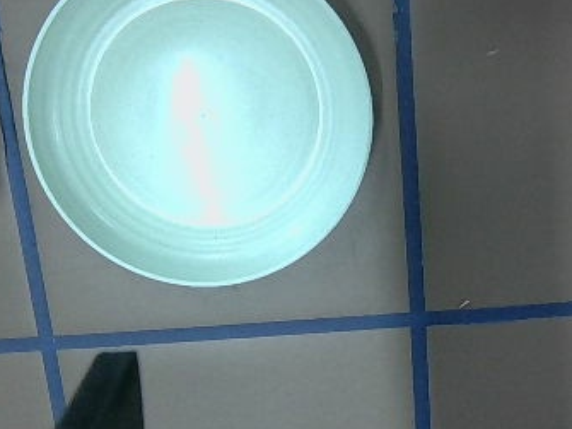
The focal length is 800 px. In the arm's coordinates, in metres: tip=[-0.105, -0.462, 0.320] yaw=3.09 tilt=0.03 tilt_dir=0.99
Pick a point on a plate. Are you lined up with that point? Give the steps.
Plate: pixel (197, 110)
Spot straight below the gripper: (362, 119)
Offset right in the picture ≈ -0.095 m
Offset up in the picture ≈ 0.004 m
Picture right, in the arm's axes = (cos(yaw), sin(yaw)) = (cos(3.09), sin(3.09)) = (-0.999, 0.052)
Picture up, in the arm's axes = (-sin(yaw), cos(yaw)) = (-0.052, -0.999)
Move = offset right × picture right + offset up × picture up = -0.095 × (-0.999, 0.052) + 0.004 × (-0.052, -0.999) = (0.095, -0.009) m
Goal = tip + move = (-0.105, -0.462) + (0.095, -0.009) = (-0.010, -0.471) m
Distance to move = √(0.095² + (-0.009)²) = 0.095 m
Lined up (within 0.02 m)? 0.095 ≥ 0.02, so no
